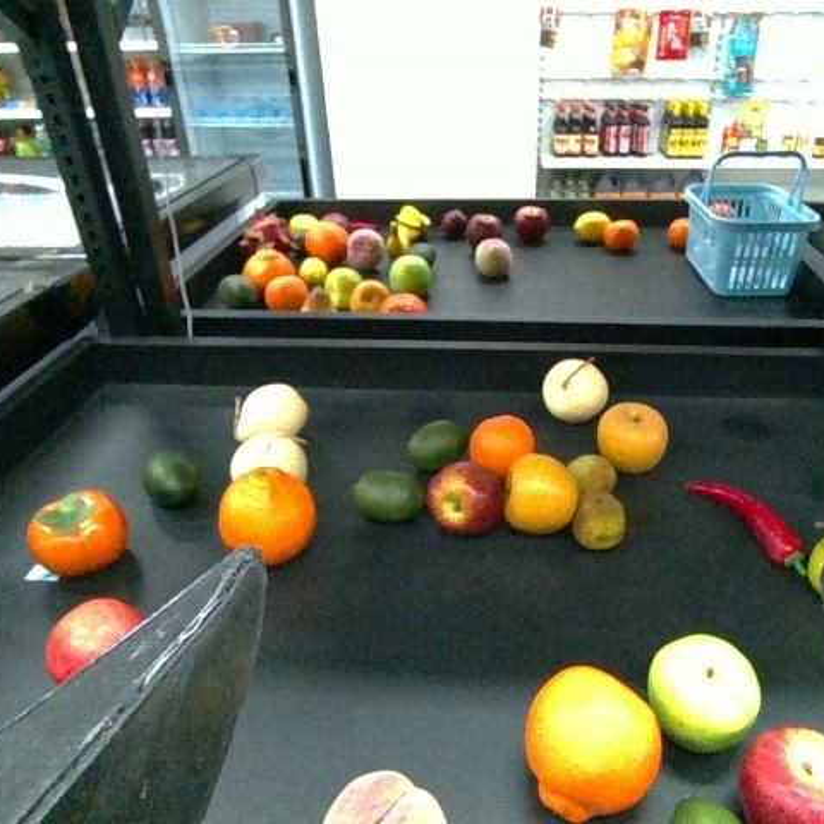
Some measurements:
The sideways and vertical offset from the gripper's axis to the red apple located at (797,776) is 19.7 centimetres to the right and 35.5 centimetres down.
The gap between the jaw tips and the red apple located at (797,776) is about 44.9 centimetres.
